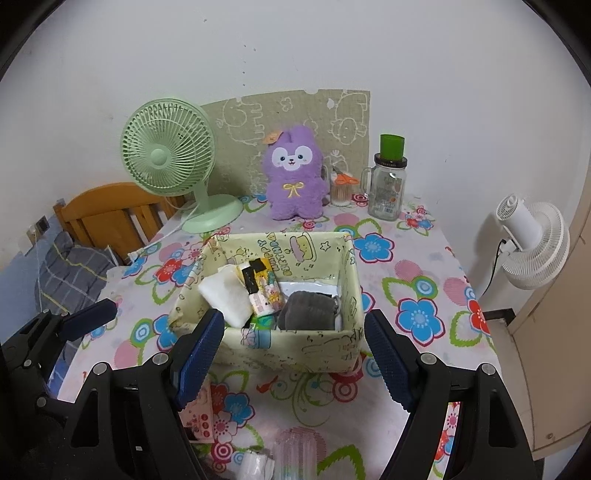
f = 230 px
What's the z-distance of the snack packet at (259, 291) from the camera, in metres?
~0.273 metres
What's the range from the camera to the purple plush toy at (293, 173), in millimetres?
~467 millimetres
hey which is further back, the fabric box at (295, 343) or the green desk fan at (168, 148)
the green desk fan
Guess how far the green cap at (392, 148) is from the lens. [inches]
~15.3 inches
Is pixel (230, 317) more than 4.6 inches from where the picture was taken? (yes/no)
yes
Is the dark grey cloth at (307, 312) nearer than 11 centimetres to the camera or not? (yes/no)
no
